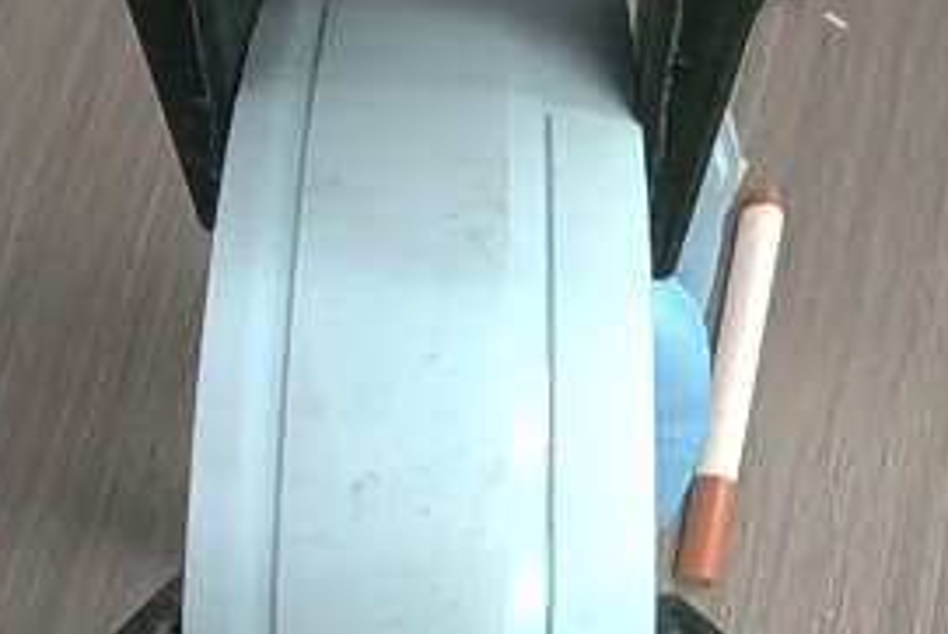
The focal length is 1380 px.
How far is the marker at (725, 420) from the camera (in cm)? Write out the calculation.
Real size ≈ 12.2 cm
Opposite edges: (696, 581), (767, 192)
Size in pixels = √((767 - 696)² + (581 - 192)²) = 395 px
Depth = focal length × real size / size in pixels = 1380 × 12.2 / 395 = 42.6 cm
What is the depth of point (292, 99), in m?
0.141
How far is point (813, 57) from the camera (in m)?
0.444
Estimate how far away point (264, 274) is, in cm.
12.9
